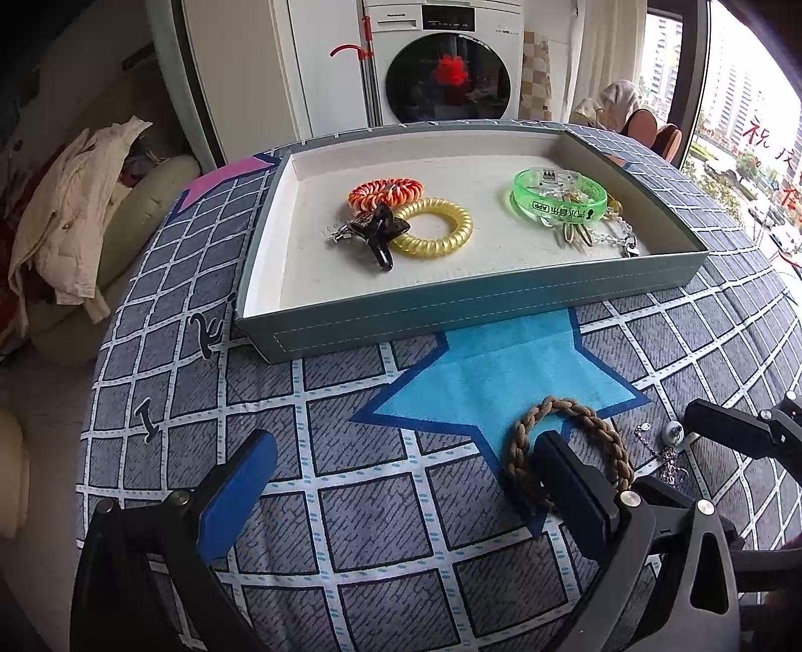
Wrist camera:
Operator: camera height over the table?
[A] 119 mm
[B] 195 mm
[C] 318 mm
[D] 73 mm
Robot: [A] 119 mm
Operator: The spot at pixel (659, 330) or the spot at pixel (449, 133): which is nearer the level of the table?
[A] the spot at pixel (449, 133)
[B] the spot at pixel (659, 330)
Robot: [B] the spot at pixel (659, 330)
